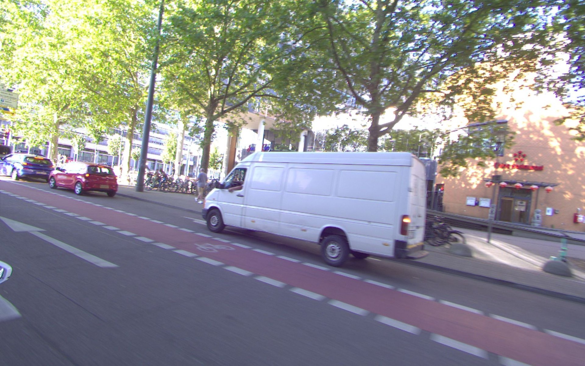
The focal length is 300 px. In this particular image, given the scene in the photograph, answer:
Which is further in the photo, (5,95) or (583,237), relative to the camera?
(5,95)

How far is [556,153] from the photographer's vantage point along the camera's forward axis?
26929 mm

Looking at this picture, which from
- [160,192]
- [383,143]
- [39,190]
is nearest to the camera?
[39,190]

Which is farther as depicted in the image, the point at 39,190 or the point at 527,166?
the point at 527,166

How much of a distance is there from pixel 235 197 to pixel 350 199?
11.6ft

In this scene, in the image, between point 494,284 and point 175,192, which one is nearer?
point 494,284

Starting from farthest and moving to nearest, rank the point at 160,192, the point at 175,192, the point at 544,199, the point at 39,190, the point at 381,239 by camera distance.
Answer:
the point at 544,199, the point at 175,192, the point at 160,192, the point at 39,190, the point at 381,239

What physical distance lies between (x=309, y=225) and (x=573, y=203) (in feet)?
105

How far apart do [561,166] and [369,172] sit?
30286mm

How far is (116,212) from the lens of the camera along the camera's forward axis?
10.2m

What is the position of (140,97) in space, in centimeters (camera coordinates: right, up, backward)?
(-1241, 728, -2426)

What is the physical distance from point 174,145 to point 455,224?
44.4 m

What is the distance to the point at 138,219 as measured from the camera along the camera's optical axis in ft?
30.7

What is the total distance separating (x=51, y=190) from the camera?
1404 cm

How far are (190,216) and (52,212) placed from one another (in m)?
4.38

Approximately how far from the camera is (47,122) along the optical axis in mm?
27409

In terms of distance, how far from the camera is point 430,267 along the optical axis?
26.8 feet

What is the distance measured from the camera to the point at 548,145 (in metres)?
27.0

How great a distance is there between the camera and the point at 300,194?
7.45 meters

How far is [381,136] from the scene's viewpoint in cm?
1513

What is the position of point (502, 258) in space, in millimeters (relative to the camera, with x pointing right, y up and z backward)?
(7470, -2329, -10777)

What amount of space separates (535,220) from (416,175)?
27851 mm

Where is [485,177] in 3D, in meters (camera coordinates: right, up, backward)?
(18.75, 1.27, -29.48)
